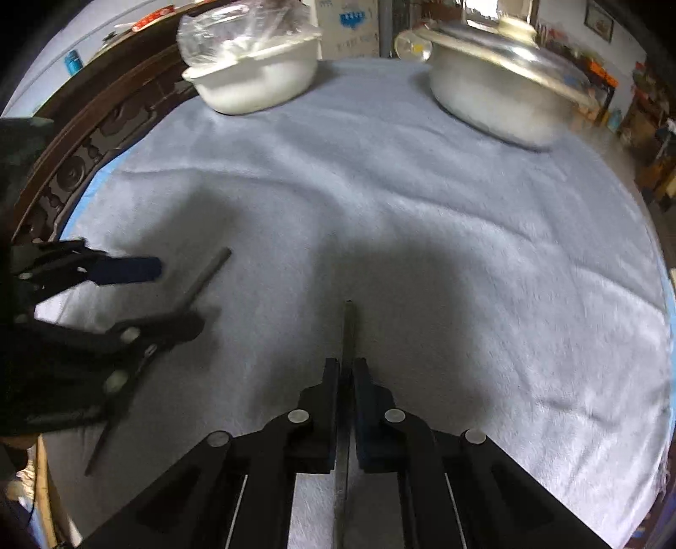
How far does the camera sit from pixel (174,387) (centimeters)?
Approximately 12.6 centimeters
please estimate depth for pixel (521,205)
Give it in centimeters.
Approximately 15.8 centimeters
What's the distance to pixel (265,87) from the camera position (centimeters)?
Approximately 20.6 centimeters
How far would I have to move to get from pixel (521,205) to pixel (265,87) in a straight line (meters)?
Approximately 0.278 meters
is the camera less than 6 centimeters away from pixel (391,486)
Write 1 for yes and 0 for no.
0
